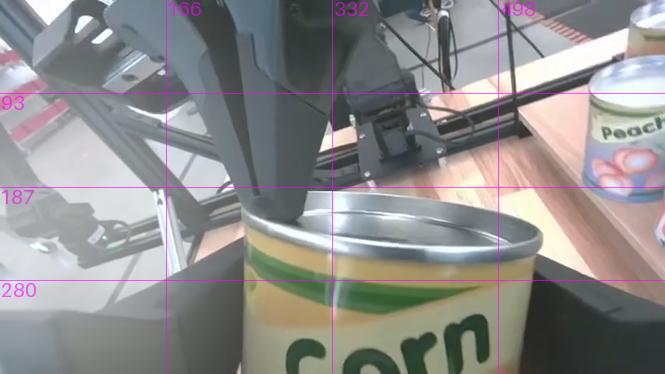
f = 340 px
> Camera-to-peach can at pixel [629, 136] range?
Relative to the camera, the peach can at pixel [629, 136] sits at a depth of 25.4 cm.
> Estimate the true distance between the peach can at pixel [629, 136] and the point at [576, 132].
The 3D distance between the peach can at pixel [629, 136] and the point at [576, 132] comes to 12.6 cm.
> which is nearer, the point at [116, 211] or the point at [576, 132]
The nearer to the camera, of the point at [116, 211] and the point at [576, 132], is the point at [576, 132].
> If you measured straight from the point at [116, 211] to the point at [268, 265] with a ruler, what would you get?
Between the point at [116, 211] and the point at [268, 265], the distance is 272.4 cm.
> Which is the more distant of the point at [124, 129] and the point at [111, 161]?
Of the pair the point at [124, 129] and the point at [111, 161], the one farther out is the point at [111, 161].
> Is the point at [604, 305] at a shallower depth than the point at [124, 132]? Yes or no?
Yes
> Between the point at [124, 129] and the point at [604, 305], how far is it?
The straight-line distance between the point at [604, 305] and the point at [124, 129] is 53.3 cm.
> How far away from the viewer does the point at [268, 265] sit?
The distance from the camera to the point at [268, 265] comes out to 6.6 cm.
